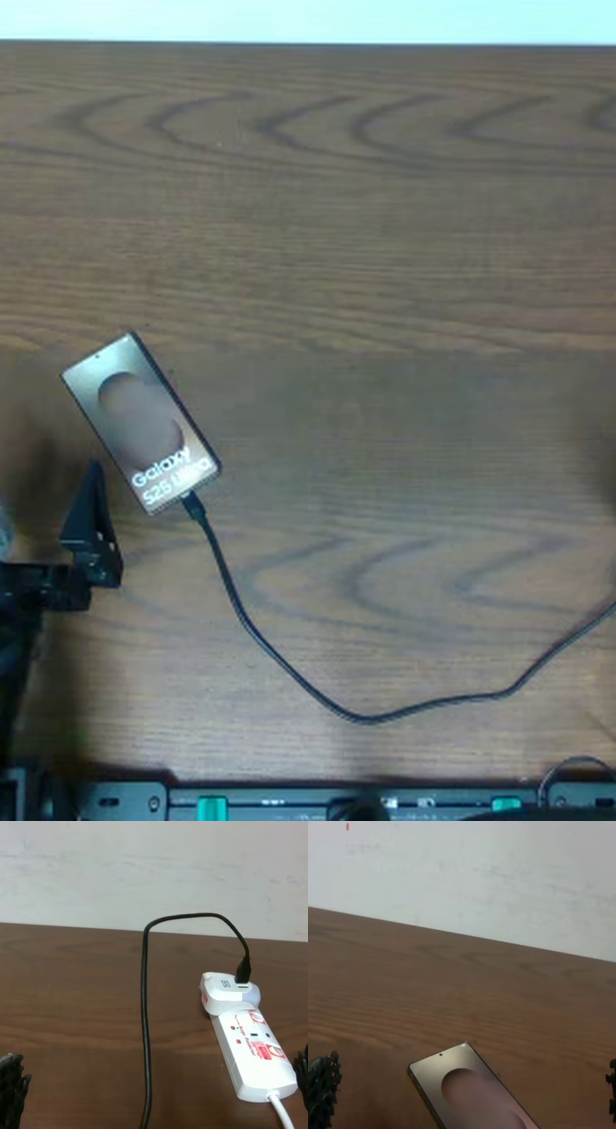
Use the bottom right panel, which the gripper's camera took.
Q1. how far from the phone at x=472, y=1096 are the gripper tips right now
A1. Measured from the fingertips, the phone at x=472, y=1096 is 19.2 cm away.

